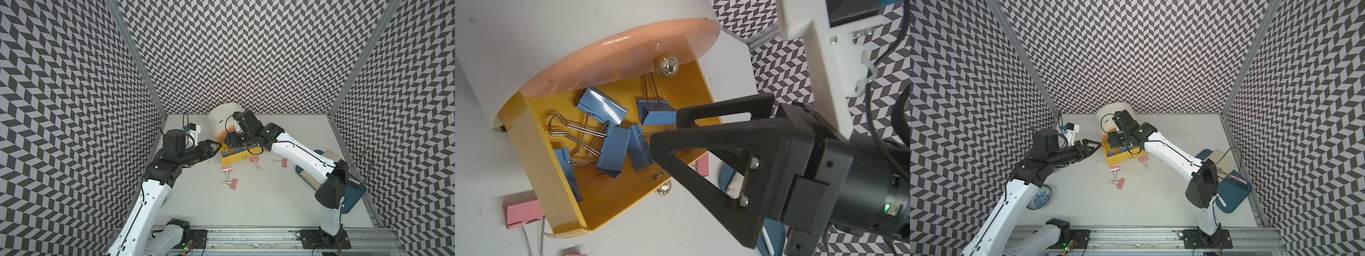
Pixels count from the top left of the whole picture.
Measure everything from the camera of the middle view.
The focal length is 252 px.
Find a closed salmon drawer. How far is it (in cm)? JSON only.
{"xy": [615, 59], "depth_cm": 18.5}
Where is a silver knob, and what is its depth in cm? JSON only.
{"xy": [666, 66], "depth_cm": 23.1}
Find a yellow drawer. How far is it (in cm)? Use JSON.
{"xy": [533, 160], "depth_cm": 21.4}
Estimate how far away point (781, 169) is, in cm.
13.1
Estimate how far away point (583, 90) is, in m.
0.29
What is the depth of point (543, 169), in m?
0.21
